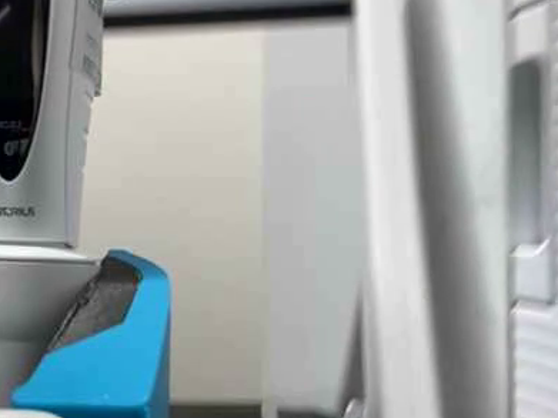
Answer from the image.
The camera is separated from the point at x=283, y=241 by 52.4 centimeters.
A straight line from the point at x=283, y=241 to the point at x=316, y=253 would be 8.6 centimeters long.
From the viewpoint of this photo, the point at x=458, y=333 is 28.3 centimeters away.
Of the point at x=247, y=14 and the point at x=393, y=380, the one farther from the camera is the point at x=247, y=14.
